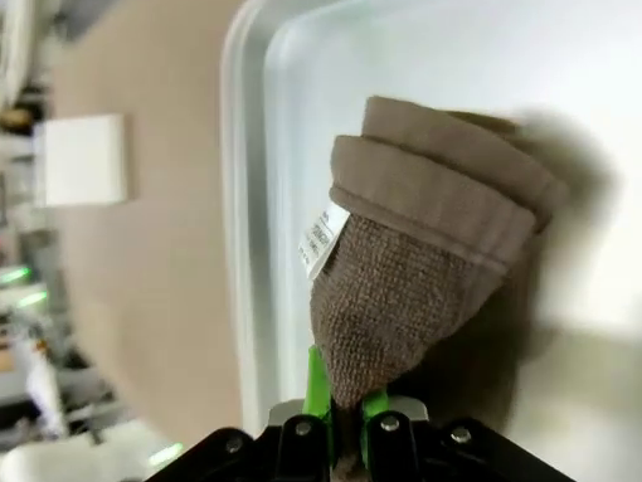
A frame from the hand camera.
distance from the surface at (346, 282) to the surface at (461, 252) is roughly 1.2 in
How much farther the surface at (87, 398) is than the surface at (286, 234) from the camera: 72.1 in.
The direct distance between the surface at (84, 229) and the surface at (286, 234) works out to 21.3 in.
